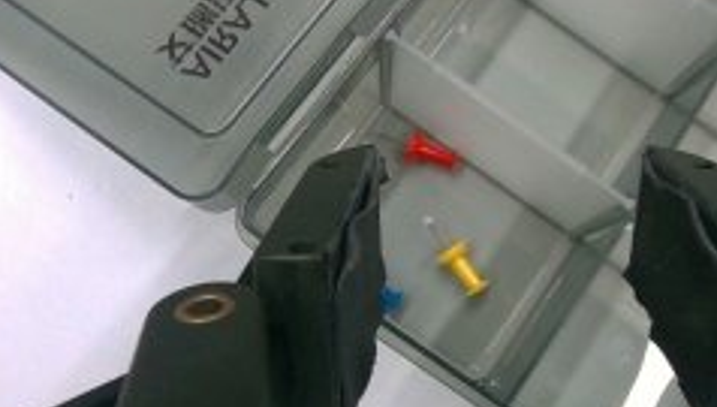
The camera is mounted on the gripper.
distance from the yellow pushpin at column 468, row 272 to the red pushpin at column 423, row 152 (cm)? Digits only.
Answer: 3.3
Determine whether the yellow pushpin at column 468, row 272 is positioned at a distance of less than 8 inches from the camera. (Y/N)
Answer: Y
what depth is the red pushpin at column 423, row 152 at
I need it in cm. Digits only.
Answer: 16.9
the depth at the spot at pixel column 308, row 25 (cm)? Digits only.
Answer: 16.1
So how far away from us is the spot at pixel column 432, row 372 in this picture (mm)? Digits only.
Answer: 128
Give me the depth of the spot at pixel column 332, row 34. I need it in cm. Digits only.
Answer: 16.0
